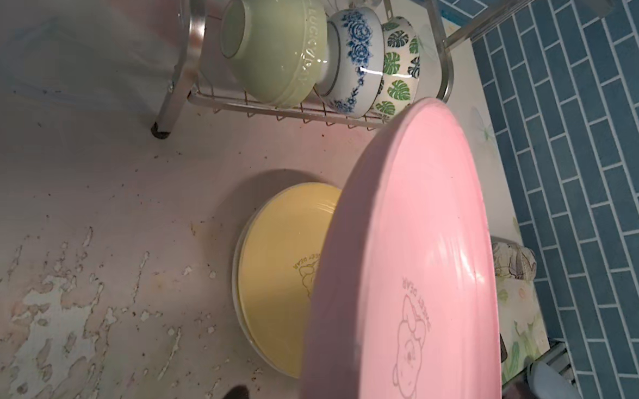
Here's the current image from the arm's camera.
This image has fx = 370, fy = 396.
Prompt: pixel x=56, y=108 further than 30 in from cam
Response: No

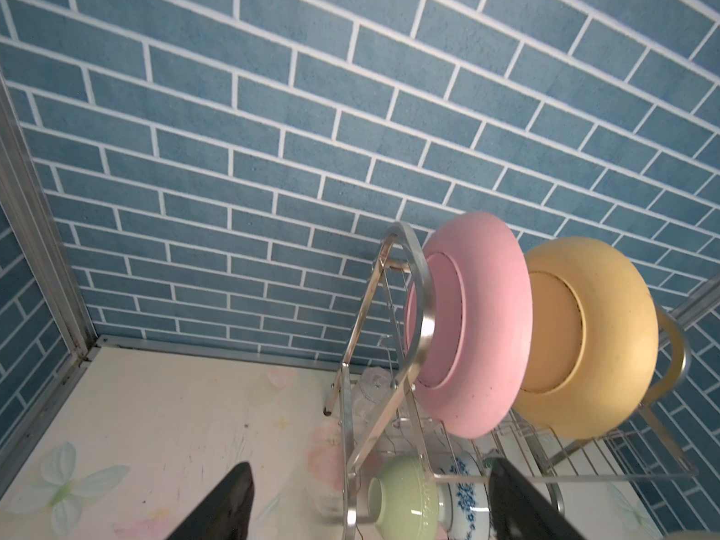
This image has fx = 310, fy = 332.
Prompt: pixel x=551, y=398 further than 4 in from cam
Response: Yes

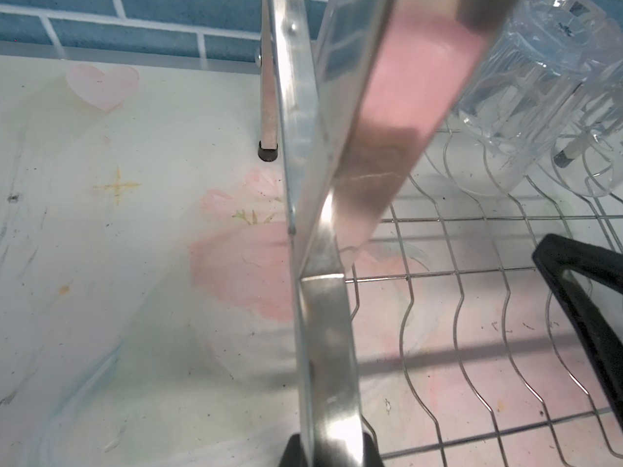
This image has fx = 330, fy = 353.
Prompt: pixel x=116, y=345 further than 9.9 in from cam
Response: No

